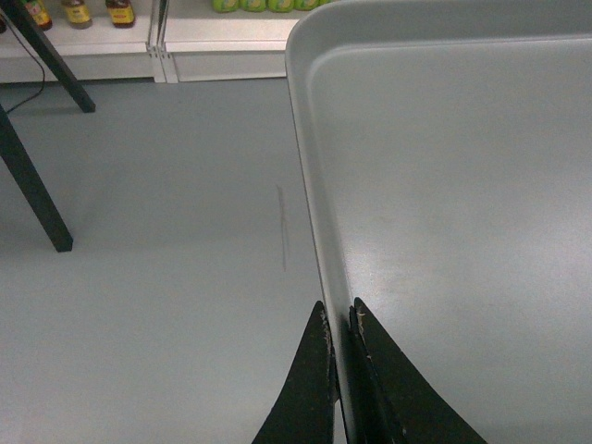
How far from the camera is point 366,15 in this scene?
145mm

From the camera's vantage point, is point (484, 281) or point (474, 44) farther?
point (474, 44)

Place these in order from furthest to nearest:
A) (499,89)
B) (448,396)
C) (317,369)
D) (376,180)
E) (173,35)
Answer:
(173,35)
(499,89)
(376,180)
(448,396)
(317,369)

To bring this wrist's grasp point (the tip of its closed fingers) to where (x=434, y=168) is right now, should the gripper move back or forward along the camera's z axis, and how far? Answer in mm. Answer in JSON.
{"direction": "forward", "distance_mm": 26}

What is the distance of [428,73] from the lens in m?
0.147

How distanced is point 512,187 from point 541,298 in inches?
1.52

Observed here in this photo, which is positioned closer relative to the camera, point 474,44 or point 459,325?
point 459,325

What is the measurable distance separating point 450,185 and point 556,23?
9.9 centimetres

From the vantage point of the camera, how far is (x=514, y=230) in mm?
115

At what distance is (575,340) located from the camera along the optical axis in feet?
0.330

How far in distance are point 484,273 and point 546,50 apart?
11.6cm

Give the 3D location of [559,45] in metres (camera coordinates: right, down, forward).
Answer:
(0.114, -0.081, 0.162)

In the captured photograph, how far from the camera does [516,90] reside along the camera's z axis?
0.145m

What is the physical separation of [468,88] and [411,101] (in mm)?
25

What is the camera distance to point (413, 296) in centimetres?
10.5

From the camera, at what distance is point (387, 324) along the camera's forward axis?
10.2 centimetres

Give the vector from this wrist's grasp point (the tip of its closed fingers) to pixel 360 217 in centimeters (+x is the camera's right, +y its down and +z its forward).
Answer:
(1.0, -2.6, 1.7)

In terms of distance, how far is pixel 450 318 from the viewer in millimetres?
103

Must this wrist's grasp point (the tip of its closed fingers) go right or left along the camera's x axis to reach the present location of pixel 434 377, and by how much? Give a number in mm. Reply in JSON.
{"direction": "right", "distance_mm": 26}

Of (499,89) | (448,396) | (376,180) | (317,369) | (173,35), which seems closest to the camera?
(317,369)

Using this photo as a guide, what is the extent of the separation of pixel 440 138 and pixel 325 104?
4.4cm

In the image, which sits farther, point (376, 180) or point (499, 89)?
point (499, 89)

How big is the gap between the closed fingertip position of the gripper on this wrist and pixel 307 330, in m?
0.020

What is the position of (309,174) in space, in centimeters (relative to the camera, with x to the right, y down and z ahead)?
(0.3, -1.8, 12.1)

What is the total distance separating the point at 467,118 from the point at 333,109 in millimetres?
50

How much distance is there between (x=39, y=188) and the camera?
2.982 ft

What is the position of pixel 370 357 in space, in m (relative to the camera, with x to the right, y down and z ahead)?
(0.014, 0.026, 0.076)
